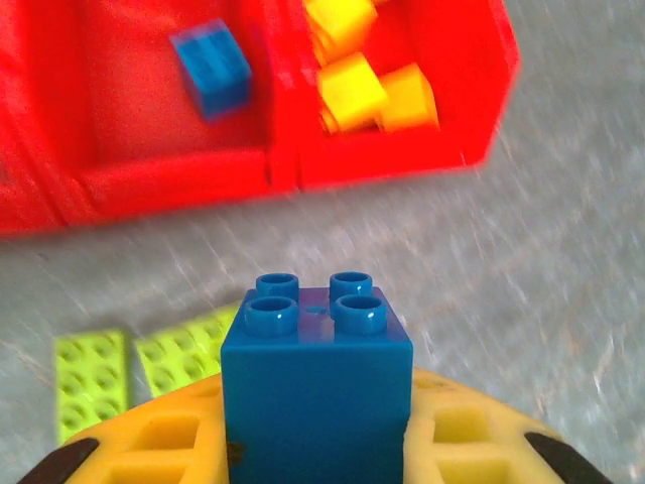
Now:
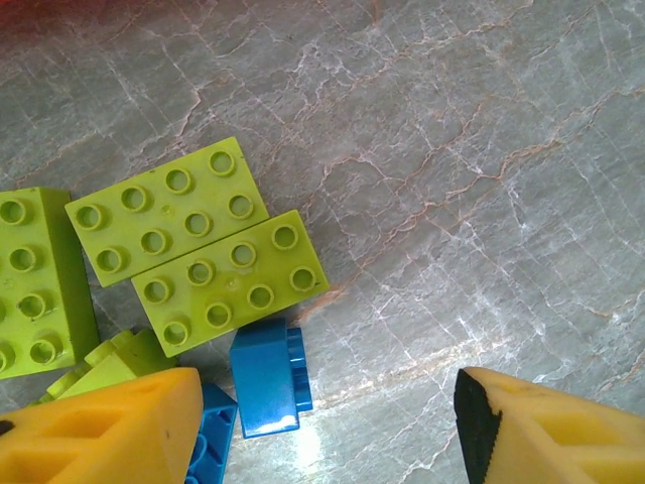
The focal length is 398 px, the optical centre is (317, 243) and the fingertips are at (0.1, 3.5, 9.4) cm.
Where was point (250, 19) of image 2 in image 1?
[261, 220]
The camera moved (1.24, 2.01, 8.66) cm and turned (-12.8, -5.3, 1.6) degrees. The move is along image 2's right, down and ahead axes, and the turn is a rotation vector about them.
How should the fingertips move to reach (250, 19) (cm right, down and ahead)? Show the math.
Same point in image 1: (261, 220)
Lens distortion: small
With the camera's turn undone = (261, 220) rotated by (12.8, 5.3, -1.6) degrees = (295, 130)
Disparity in y = 130 − 19 = 111 px
Pixels from centre = 130 − 243 = -113 px
Depth = (focal length × move down − pixels from centre × move ahead) ÷ disparity = (398 × 2.01 − (-113) × 8.66) ÷ 111 = (799.98 − (-978.58)) ÷ 111 = 1778.56 ÷ 111 = 16.0 cm
Right of the camera = (x − centre x) × depth ÷ focal length = (250 − 317) × 16.0 ÷ 398 = -2.7 cm
Down from the camera = (y − centre y) × depth ÷ focal length = (19 − 243) × 16.0 ÷ 398 = -9.0 cm
Offset = (right, down, depth) − fingertips = (-2.7, -9.0, 16.0) − (0.1, 3.5, 9.4) = (-2.8, -12.5, 6.6) cm
Between the fingers? no
